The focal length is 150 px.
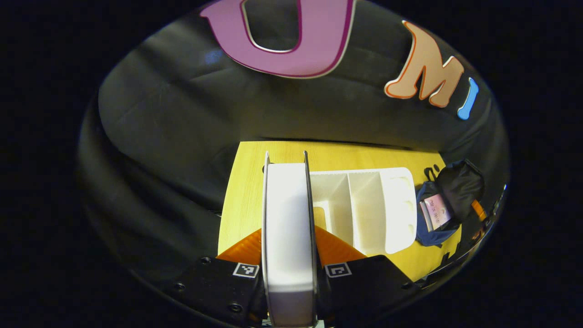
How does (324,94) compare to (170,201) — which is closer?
(324,94)

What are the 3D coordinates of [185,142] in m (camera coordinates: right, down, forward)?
(-0.380, -0.101, 0.422)

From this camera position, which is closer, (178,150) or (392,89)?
(392,89)

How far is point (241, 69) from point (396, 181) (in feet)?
1.559

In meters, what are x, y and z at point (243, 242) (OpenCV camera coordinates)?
(-0.040, 0.074, 0.106)

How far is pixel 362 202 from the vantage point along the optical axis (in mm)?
355

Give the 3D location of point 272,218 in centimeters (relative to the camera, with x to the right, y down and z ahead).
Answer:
(-1.5, 4.9, 11.4)

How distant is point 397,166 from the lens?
20.57 inches

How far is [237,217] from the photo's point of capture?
0.391 meters

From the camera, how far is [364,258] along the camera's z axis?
6.8cm

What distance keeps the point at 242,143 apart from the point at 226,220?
332 mm

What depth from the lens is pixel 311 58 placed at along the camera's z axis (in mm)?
224

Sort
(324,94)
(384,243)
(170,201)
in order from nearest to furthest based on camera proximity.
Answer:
1. (384,243)
2. (324,94)
3. (170,201)

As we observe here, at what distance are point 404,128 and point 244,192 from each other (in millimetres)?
618

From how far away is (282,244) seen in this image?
9.8 centimetres

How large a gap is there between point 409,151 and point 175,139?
1044 mm

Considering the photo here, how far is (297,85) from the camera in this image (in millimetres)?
303

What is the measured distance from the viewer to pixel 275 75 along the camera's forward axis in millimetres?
277

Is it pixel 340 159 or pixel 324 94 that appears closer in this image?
pixel 324 94

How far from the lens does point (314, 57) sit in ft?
0.723

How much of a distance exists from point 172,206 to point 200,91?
513mm

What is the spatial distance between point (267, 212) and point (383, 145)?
66.6 centimetres

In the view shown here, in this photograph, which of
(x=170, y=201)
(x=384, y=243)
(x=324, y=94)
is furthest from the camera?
(x=170, y=201)
